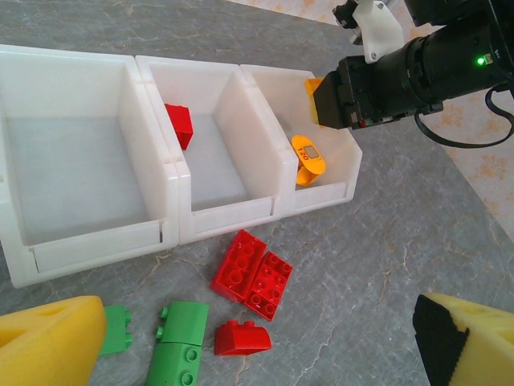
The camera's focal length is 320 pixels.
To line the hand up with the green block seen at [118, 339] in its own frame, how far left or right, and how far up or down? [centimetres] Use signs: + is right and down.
[-9.8, 11.7]
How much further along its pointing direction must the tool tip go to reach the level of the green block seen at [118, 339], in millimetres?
84
